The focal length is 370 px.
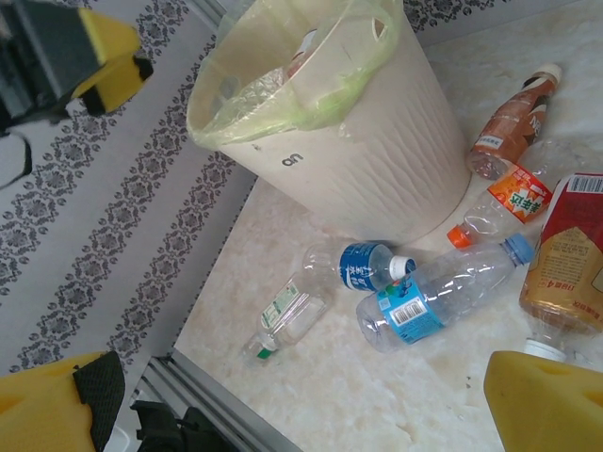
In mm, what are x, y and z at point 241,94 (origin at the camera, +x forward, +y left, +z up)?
(310, 50, 114)

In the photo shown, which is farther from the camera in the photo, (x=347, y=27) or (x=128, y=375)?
(x=128, y=375)

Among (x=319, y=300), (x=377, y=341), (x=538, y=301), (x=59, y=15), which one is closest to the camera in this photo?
(x=59, y=15)

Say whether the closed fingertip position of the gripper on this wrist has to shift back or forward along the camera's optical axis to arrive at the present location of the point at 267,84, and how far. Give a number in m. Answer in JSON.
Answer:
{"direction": "forward", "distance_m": 0.206}

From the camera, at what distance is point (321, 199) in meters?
0.423

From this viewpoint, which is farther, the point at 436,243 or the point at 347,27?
the point at 436,243

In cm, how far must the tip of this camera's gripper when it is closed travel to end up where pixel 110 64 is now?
25.8

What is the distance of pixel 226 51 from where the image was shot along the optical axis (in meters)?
0.496

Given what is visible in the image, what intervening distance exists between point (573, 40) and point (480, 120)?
0.483 ft

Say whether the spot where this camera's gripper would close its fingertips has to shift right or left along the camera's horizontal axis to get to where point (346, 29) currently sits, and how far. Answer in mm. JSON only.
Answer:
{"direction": "right", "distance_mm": 35}

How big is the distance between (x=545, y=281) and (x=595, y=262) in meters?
0.040

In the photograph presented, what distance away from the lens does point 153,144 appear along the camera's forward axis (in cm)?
77.4

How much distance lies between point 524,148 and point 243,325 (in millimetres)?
508

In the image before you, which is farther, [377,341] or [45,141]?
[45,141]

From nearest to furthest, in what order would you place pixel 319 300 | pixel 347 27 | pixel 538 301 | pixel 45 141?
pixel 347 27 < pixel 538 301 < pixel 319 300 < pixel 45 141

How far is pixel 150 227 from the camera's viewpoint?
0.787 meters

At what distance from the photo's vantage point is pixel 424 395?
40.6cm

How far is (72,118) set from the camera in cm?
67.3

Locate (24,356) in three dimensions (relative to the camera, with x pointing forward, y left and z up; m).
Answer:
(0.657, 0.498, -0.227)

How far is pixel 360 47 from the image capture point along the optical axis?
30.2 centimetres

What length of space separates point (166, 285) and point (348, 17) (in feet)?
2.279

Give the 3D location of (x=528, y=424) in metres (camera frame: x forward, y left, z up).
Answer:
(0.078, -0.048, -0.041)

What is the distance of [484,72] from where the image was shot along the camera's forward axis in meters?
0.567

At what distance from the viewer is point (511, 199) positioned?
39.2 centimetres

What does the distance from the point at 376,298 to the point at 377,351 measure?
0.087 metres

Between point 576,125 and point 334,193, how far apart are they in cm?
30.2

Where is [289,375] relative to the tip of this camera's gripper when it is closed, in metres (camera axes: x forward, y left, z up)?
(0.449, 0.018, -0.178)
